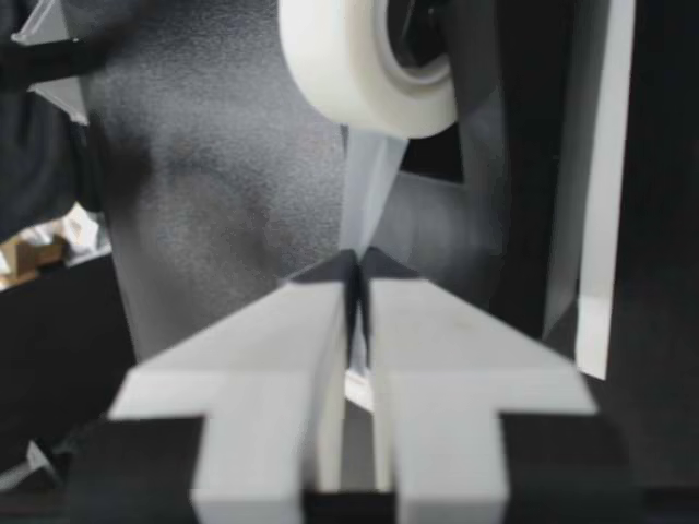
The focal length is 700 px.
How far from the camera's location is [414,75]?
142mm

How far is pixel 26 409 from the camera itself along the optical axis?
1.686 meters

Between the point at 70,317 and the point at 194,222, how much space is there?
4.920 feet

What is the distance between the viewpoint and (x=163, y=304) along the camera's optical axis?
0.404m

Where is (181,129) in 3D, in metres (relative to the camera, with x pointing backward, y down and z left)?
(-0.309, -0.064, 0.073)

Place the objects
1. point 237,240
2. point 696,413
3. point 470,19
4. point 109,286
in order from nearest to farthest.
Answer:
1. point 470,19
2. point 696,413
3. point 237,240
4. point 109,286

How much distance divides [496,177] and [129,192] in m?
0.281

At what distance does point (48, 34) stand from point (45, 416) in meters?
1.547

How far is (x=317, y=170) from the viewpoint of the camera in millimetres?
244

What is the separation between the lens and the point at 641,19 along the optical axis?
14.8cm

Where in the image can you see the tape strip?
[369,181]

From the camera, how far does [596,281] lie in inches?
7.13

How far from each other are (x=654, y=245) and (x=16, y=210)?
666 millimetres

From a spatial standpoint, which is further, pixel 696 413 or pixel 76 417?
pixel 76 417

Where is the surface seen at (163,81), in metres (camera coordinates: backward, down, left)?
(-0.305, -0.084, 0.080)

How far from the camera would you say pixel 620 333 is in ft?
0.595

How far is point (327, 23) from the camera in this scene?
0.129m

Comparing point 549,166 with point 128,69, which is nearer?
point 549,166
